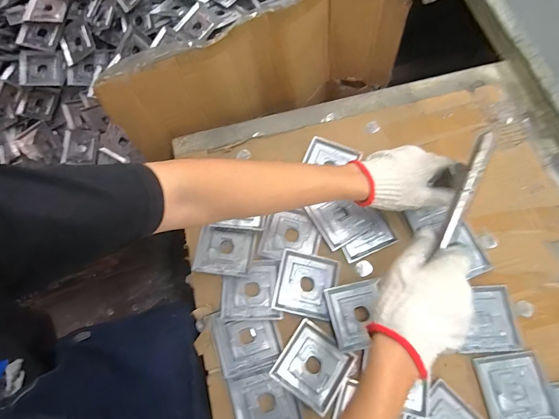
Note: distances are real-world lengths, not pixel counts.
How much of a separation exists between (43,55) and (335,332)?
0.89 meters

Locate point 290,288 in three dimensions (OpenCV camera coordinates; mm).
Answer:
(16, 118, 492)

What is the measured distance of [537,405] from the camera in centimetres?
44.0

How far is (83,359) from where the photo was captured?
0.49 m

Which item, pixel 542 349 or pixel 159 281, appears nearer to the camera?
pixel 542 349

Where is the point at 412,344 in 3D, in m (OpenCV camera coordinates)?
(0.122, 0.124, 0.304)

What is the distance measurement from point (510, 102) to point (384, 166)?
342 mm

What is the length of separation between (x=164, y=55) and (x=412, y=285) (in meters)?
0.47

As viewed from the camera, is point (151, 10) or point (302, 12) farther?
point (151, 10)

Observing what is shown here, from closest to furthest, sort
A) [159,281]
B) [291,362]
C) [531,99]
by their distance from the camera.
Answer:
[291,362] → [531,99] → [159,281]

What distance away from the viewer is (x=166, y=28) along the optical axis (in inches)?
29.32

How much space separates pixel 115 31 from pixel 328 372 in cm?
85.1

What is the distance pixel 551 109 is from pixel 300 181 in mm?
502

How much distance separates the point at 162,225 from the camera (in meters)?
0.34

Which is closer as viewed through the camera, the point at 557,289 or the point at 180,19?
the point at 557,289

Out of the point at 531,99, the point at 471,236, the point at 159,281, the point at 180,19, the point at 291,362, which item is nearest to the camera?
the point at 291,362

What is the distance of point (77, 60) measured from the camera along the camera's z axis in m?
0.77

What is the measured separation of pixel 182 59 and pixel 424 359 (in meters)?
0.52

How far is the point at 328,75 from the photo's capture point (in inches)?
28.23

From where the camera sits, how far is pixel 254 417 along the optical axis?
1.469ft

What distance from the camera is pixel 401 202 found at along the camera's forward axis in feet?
1.45

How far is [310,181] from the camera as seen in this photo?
39.3cm

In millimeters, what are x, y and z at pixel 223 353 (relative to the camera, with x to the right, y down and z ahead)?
(-81, 207, 475)
